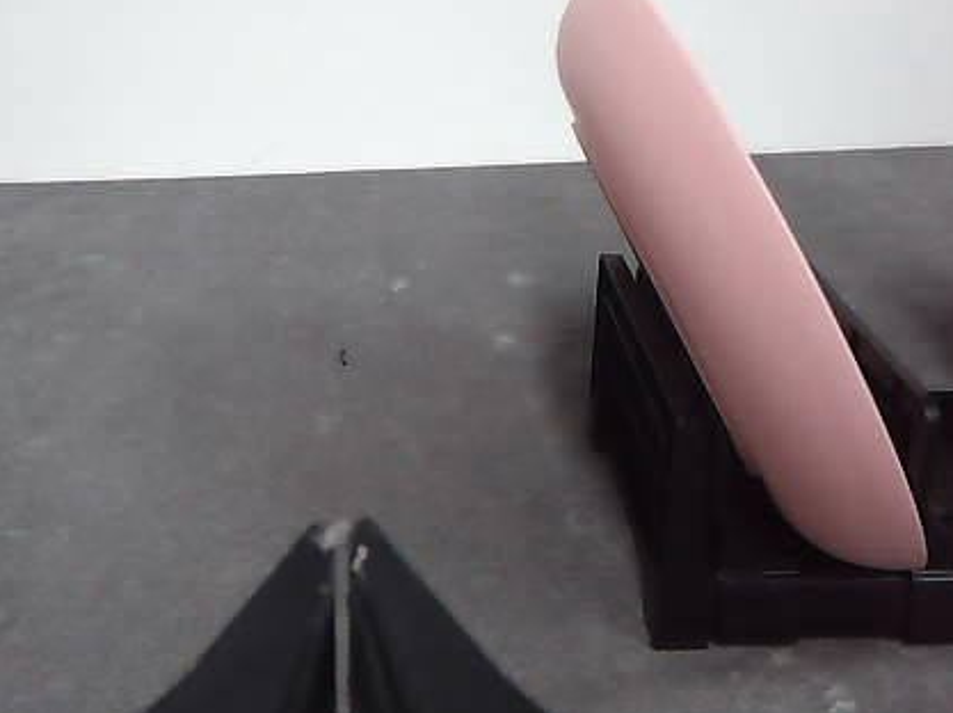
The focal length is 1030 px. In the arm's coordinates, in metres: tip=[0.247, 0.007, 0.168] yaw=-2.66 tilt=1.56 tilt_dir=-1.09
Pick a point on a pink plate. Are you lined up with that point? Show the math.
Pink plate: pixel (734, 284)
Where the gripper would land if lowered vertically: below the picture
Gap right in the picture: about 0.085 m
Gap up in the picture: about 0.113 m
Picture right, in the arm's axes = (cos(yaw), sin(yaw)) = (cos(-2.66), sin(-2.66)) = (-0.886, -0.463)
Picture up, in the arm's axes = (-sin(yaw), cos(yaw)) = (0.463, -0.886)
Move = gap right * picture right + gap up * picture up = 0.085 * (-0.886, -0.463) + 0.113 * (0.463, -0.886) = (-0.023, -0.139) m
Goal = tip + move = (0.247, 0.007) + (-0.023, -0.139) = (0.224, -0.132) m
Distance to move = sqrt((-0.023)^2 + (-0.139)^2) = 0.141 m
Lined up (within 0.02 m)? 0.141 >= 0.02, so no
